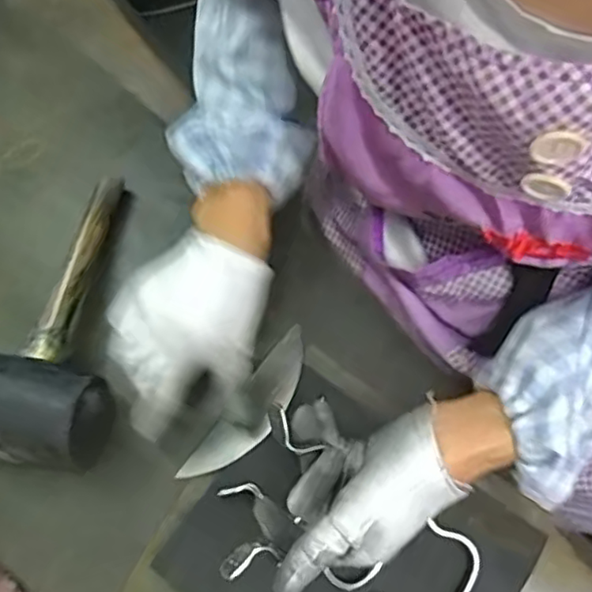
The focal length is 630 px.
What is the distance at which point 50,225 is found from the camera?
1.750 ft

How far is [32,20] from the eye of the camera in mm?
639

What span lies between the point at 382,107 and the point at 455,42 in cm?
6.6

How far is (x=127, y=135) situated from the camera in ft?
1.875

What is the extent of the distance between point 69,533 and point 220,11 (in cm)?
39.1

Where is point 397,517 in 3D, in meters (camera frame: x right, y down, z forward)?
(0.054, 0.117, 0.332)

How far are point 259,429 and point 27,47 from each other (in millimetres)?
456

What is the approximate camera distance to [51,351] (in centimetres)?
46.3

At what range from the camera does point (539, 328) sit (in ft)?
1.146

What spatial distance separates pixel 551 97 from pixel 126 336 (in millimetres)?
307

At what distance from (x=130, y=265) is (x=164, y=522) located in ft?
0.680

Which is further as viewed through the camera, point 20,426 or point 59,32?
point 59,32

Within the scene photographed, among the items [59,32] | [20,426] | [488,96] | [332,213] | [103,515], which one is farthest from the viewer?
[59,32]

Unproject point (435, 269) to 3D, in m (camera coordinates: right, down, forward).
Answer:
(0.092, -0.017, 0.420)

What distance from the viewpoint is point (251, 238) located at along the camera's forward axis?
1.362 feet

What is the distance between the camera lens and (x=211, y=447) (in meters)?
0.461

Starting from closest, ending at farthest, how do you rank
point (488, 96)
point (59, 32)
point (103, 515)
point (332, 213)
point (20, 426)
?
point (488, 96)
point (20, 426)
point (103, 515)
point (332, 213)
point (59, 32)

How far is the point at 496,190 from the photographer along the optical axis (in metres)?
0.291

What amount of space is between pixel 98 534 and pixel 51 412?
108 millimetres

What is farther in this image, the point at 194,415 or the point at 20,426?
the point at 194,415

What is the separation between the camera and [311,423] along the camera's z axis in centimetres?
36.6

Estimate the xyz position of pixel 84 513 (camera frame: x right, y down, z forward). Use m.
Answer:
(-0.158, 0.162, 0.460)

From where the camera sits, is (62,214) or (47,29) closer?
(62,214)
